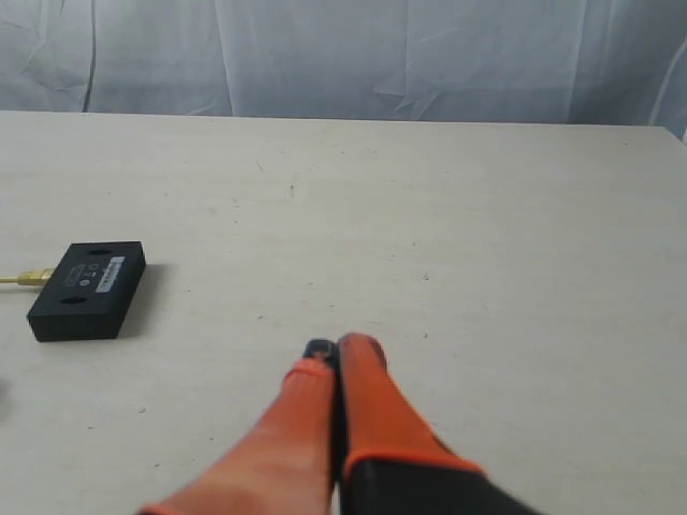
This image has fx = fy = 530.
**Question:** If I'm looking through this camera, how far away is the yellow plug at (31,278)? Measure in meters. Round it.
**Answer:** 0.39

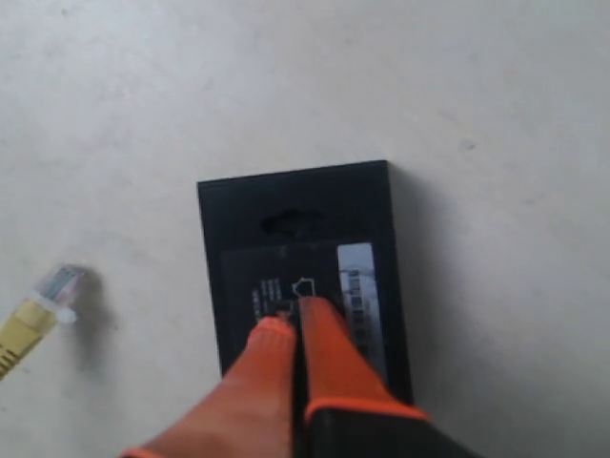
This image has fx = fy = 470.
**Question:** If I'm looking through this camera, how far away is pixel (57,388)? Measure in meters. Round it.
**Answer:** 0.15

